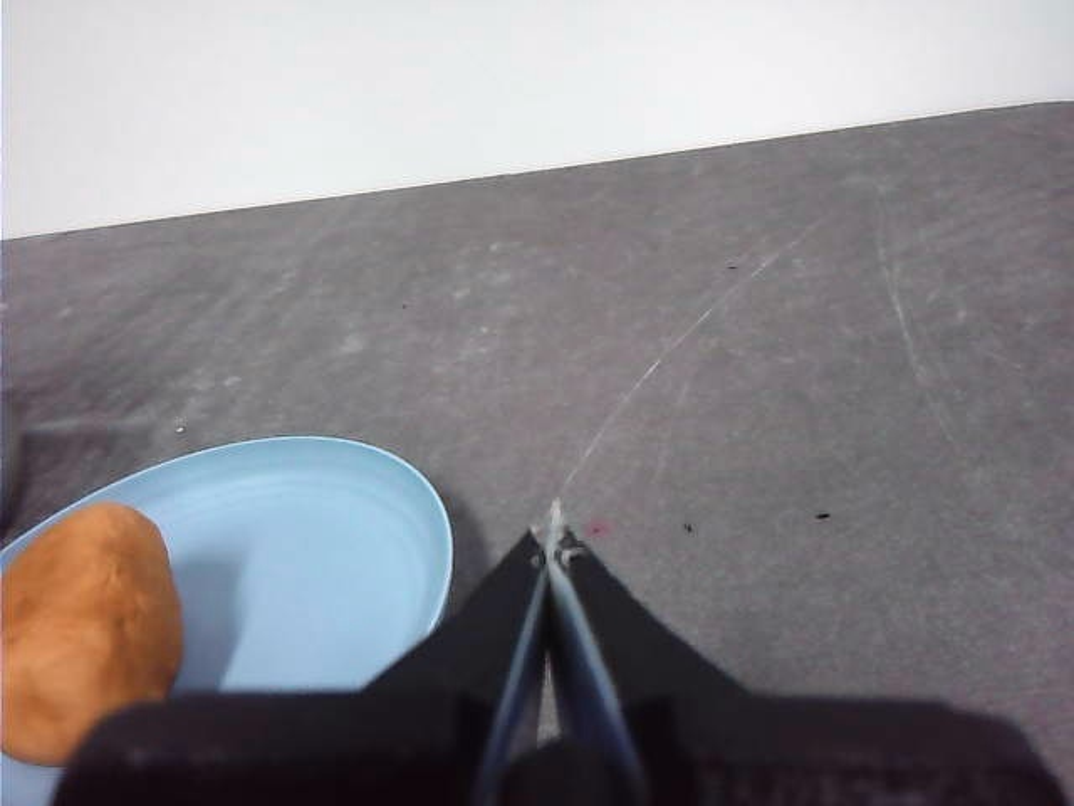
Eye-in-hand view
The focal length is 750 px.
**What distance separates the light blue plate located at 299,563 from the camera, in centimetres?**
approximately 31.3 cm

